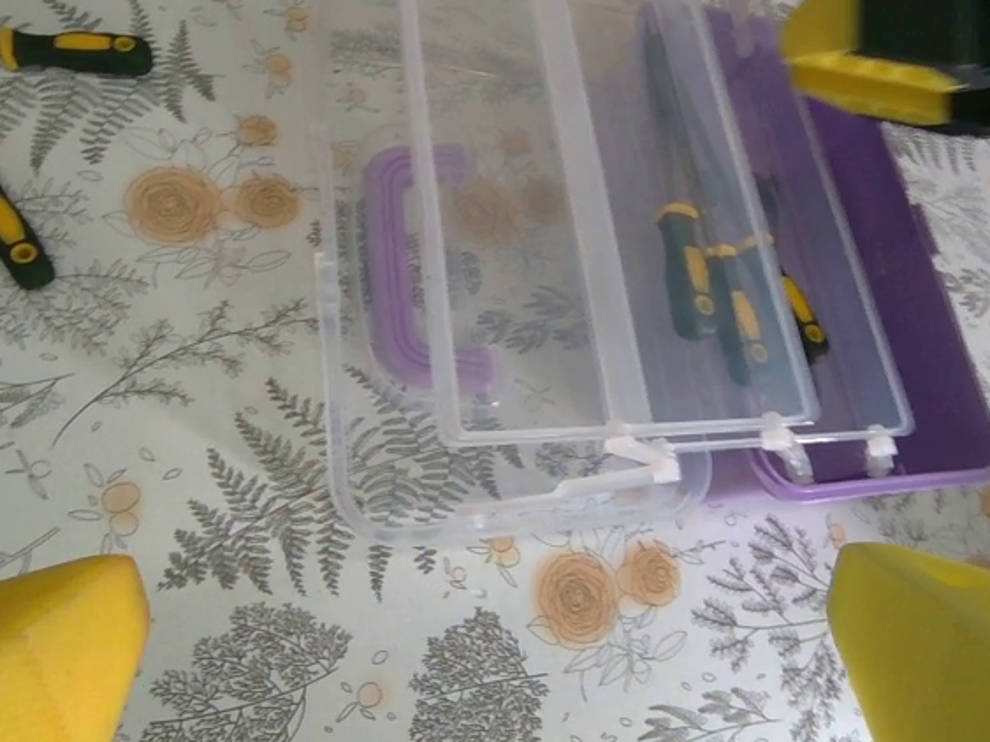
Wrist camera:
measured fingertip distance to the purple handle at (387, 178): 28.2 cm
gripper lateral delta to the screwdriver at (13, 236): left 18.5 cm
